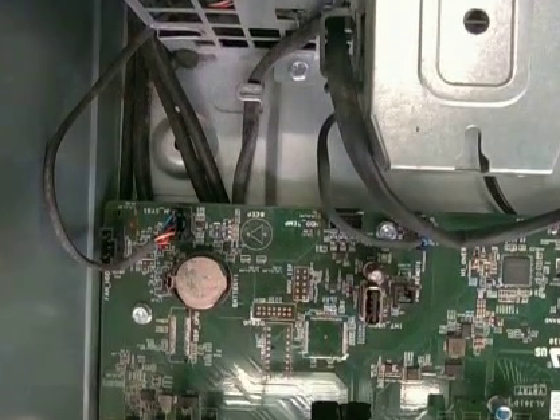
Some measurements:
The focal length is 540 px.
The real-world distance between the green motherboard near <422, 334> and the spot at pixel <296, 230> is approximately 6.4 cm.
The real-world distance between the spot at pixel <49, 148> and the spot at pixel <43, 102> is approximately 1.4 cm.
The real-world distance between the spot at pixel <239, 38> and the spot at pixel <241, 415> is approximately 14.5 cm.
